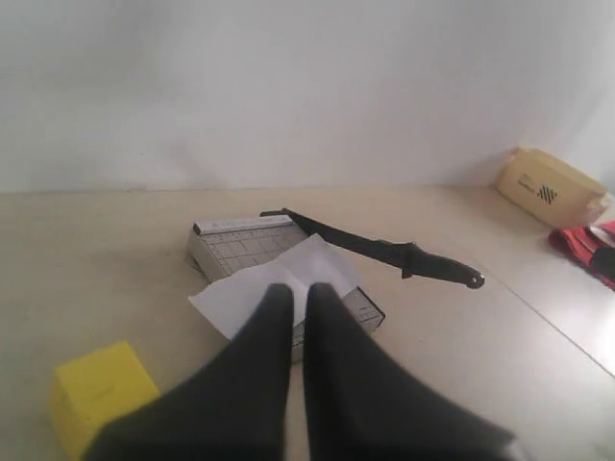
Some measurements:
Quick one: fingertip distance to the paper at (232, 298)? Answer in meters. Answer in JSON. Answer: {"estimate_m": 0.432}
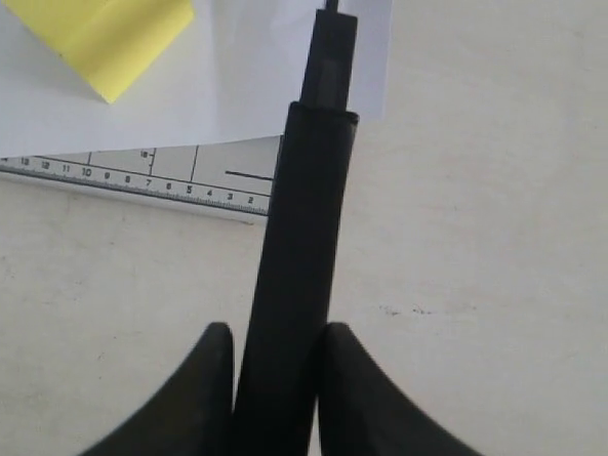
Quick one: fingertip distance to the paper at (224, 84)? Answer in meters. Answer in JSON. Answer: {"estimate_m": 0.164}
